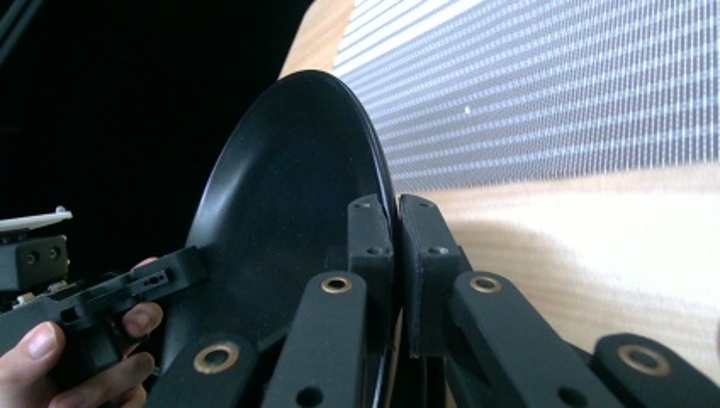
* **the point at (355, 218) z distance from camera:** 98 millimeters
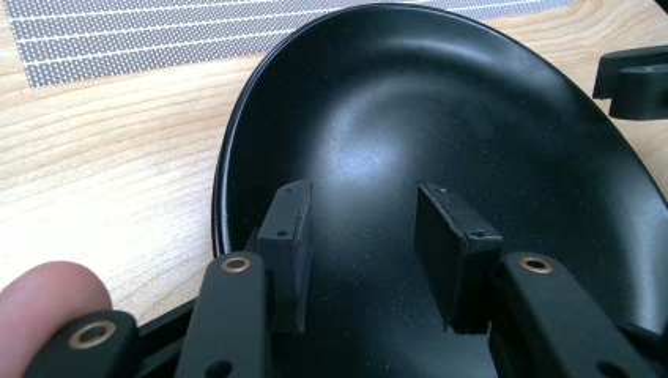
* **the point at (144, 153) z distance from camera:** 146 millimeters
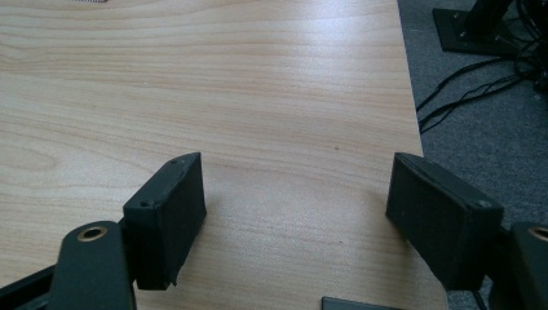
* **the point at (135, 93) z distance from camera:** 139 millimeters
